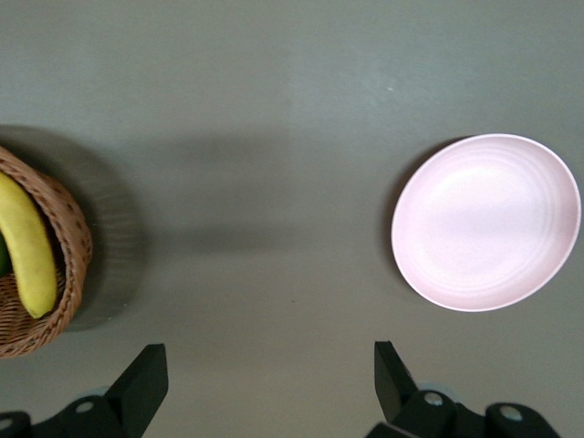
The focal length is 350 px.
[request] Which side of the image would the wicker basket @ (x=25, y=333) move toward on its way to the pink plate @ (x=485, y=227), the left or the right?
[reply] right
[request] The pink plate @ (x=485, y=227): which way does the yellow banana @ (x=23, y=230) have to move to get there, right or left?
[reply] right
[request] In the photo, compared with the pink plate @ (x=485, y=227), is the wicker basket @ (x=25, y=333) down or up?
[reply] down
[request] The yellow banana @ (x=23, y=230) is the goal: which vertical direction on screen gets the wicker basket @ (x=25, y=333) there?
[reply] up
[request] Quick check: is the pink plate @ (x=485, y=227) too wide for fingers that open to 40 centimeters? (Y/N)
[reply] N
